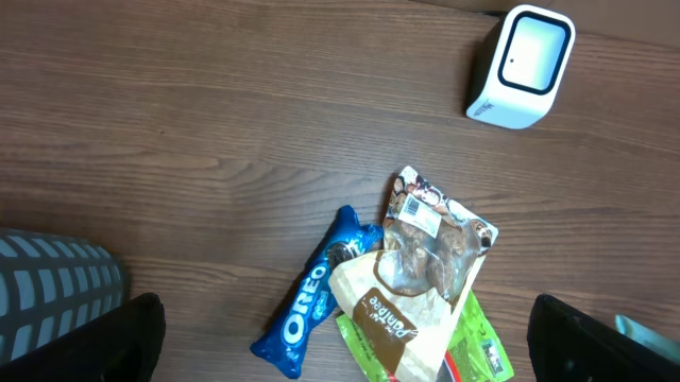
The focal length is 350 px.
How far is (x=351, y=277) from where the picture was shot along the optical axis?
37.7 cm

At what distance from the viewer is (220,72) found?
431 mm

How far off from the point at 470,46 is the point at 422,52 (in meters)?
0.07

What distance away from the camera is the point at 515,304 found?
441 millimetres

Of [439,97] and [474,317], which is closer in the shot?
[474,317]

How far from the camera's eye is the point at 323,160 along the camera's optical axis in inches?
17.06

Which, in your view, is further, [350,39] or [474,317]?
[350,39]

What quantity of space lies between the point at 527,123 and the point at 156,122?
467 mm

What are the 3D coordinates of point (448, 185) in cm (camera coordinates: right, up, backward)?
(14.0, 0.9, -45.0)

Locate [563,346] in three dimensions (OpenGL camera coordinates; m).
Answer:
(0.049, -0.034, -0.075)

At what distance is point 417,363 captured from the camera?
357 millimetres

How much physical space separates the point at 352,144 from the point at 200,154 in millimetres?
186

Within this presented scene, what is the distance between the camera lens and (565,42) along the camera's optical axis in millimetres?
399

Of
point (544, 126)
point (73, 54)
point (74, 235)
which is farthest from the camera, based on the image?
point (544, 126)

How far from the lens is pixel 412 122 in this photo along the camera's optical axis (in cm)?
45.5

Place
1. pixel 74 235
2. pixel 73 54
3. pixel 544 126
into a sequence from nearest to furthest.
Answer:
pixel 74 235 < pixel 73 54 < pixel 544 126

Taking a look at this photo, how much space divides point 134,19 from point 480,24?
0.46 metres

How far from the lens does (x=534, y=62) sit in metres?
0.40

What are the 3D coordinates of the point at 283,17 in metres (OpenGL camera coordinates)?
(-0.077, 0.230, -0.451)

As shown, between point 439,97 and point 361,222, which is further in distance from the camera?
point 439,97

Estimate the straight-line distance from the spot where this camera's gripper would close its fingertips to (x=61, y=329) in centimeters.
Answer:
25.2

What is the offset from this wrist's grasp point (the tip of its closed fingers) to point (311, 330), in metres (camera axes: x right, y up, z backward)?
(-0.032, -0.117, -0.279)

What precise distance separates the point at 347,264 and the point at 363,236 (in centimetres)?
3.8

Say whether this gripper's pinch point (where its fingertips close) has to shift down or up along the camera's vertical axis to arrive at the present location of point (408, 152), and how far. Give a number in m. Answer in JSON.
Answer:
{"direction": "up", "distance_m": 0.086}

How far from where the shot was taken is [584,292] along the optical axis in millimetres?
455

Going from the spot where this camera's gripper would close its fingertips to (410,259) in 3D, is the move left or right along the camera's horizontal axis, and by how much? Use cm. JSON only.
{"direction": "right", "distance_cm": 8.0}

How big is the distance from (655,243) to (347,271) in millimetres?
444
